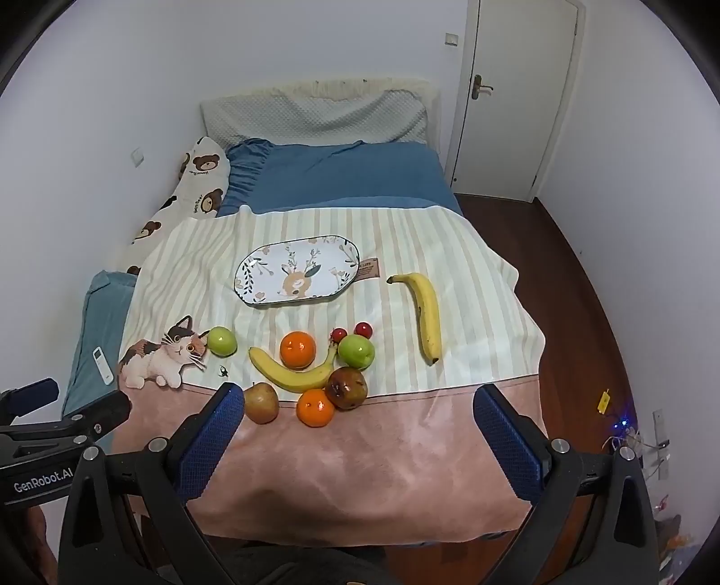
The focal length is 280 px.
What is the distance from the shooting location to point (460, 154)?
5.668 ft

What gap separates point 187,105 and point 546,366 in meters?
2.572

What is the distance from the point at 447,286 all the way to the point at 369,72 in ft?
5.156

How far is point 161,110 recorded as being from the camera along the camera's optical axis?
3.090 ft

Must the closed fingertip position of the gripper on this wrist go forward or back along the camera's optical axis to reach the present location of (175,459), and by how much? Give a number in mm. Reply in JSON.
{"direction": "back", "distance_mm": 68}

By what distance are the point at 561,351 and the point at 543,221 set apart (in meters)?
1.236

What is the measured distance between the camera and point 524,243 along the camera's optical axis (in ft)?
5.590

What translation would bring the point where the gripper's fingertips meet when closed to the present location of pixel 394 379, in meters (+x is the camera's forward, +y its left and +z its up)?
(0.323, -0.061, -0.085)

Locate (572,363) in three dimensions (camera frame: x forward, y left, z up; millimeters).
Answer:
(1179, -1187, -317)

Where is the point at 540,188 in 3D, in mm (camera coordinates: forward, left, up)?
(1857, -1574, 1010)

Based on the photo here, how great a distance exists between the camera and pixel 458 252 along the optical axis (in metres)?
0.532

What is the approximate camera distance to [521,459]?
0.070 meters

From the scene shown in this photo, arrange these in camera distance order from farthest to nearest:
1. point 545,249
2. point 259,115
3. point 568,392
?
point 545,249
point 259,115
point 568,392

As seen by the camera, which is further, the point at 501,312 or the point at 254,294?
the point at 254,294

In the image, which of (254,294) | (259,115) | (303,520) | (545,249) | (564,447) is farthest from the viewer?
(545,249)

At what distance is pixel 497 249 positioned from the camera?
65.50 inches

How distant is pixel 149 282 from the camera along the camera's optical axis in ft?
1.903

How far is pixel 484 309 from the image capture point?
0.481 meters

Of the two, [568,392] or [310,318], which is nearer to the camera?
[310,318]

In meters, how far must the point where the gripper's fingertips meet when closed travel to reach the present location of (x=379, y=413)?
0.325

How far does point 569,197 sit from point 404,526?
2.261 m

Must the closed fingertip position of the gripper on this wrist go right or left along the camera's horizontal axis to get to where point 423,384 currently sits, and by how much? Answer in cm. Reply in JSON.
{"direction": "right", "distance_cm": 10.9}

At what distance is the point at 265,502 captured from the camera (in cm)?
33.7

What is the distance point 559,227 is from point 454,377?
2080 millimetres

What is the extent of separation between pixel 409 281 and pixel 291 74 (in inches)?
64.22

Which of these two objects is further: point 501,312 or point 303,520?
point 501,312

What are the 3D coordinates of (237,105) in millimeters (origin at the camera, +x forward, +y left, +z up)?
(1334, 775, 1293)
